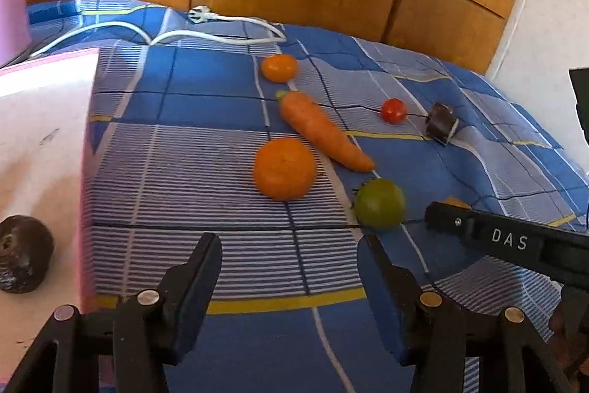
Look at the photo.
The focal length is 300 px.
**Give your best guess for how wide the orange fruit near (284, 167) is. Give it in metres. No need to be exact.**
0.04m

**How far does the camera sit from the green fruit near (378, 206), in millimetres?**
177mm

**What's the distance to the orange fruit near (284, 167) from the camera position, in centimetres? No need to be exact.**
18cm

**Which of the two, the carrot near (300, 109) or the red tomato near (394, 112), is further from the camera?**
the red tomato

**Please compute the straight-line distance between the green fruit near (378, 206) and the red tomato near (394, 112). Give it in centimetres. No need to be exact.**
16cm

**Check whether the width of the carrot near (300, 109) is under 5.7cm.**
yes

